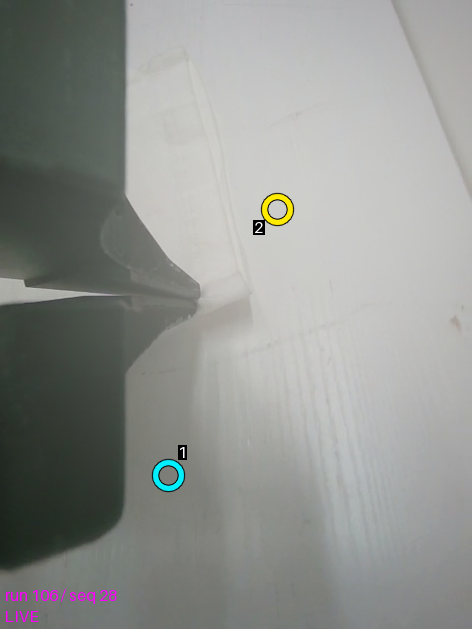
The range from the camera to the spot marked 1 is fourteen centimetres.
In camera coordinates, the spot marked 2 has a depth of eighteen centimetres.
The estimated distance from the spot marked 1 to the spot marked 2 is twelve centimetres.
